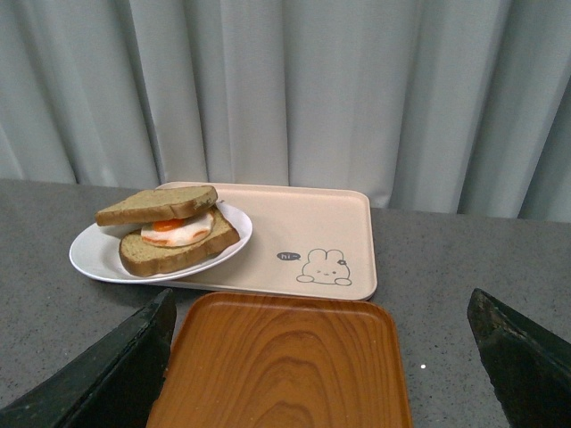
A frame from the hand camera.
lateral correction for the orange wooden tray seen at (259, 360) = left 3.5cm
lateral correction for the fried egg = left 13.8cm
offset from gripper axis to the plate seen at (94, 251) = left 25.4cm, then down 19.3cm
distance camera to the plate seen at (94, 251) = 44.9cm
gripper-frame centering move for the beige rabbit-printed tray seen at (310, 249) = right 2.4cm, then down 21.5cm
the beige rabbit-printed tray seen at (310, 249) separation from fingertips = 39.4cm
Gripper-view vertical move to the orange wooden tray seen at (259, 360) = down
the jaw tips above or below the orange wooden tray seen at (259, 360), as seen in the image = above
